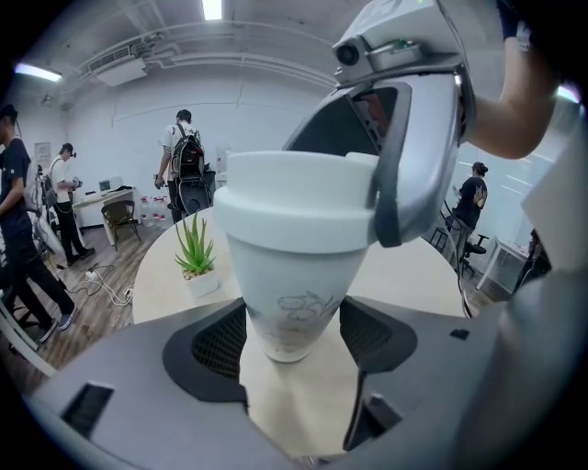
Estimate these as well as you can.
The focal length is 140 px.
Depth-wise, of the spot at (167, 288) and the spot at (206, 237), the nearer is the spot at (167, 288).
The spot at (384, 308) appears at a camera distance of 2.2 in.
The depth at the spot at (390, 291) is 8.7 in.
